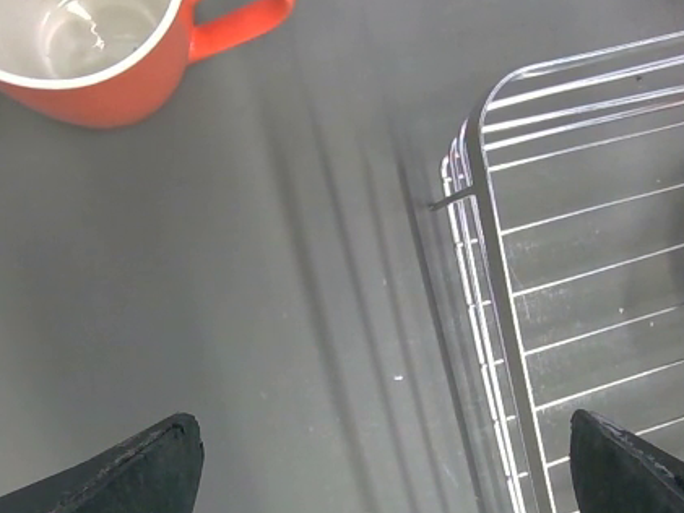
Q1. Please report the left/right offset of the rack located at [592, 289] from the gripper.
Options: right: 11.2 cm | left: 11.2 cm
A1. right: 11.2 cm

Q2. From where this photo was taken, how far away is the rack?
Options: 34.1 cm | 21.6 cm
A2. 34.1 cm

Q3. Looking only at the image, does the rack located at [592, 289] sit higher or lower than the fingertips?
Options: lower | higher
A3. higher

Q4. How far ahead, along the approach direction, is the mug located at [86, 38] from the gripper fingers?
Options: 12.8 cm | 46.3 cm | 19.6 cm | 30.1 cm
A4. 19.6 cm

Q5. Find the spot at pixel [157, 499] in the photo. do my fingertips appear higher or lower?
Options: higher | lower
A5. higher

